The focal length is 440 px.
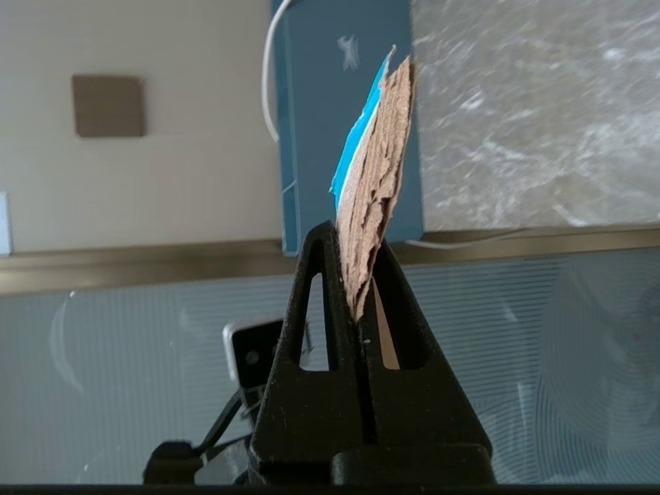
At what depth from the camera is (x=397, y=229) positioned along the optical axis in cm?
62.0

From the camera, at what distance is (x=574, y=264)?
93.8 centimetres

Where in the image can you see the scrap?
[376,178]

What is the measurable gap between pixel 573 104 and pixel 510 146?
0.080 metres

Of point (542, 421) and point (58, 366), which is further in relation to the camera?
point (542, 421)

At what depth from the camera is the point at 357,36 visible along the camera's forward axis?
0.588 metres

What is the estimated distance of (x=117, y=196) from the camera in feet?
2.084

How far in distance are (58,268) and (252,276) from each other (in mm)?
279

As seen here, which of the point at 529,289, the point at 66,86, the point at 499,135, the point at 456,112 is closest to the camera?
the point at 499,135

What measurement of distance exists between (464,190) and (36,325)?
25.49 inches

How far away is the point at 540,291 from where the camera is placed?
922 millimetres

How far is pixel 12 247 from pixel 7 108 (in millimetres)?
196

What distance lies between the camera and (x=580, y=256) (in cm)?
94.1

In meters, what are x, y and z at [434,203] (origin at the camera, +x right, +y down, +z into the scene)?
(0.135, -0.059, 0.590)

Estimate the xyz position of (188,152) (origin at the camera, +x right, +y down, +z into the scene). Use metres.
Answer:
(-0.219, -0.145, 0.662)

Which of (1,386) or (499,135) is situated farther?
(1,386)

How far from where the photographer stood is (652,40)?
0.994 ft

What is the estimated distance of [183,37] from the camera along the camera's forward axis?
654 mm
